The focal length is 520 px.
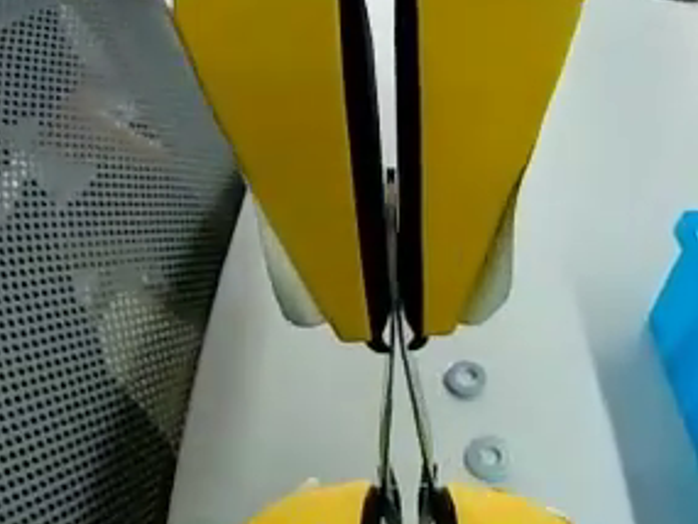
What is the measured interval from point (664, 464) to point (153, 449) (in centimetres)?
18.6

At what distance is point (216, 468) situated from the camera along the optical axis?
0.154 meters

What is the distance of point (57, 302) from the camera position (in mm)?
164

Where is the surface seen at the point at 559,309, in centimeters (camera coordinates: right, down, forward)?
(8.5, 2.0, 19.8)

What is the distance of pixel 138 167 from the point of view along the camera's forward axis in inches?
8.45

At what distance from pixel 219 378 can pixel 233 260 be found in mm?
61

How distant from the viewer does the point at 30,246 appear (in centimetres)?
15.8

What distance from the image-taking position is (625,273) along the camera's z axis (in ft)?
0.696

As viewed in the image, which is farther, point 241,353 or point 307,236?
point 241,353

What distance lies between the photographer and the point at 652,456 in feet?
0.482

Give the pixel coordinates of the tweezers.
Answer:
[390,393]

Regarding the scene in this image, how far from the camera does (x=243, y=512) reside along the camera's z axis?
0.143 meters

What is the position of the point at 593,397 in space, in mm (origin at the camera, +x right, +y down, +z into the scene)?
(87, 50, 167)

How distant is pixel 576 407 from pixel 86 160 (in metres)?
0.209

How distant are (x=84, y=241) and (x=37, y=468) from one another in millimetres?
86

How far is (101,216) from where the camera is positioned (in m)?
0.191

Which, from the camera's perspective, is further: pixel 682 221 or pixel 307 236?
pixel 682 221

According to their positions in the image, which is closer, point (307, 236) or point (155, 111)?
point (307, 236)
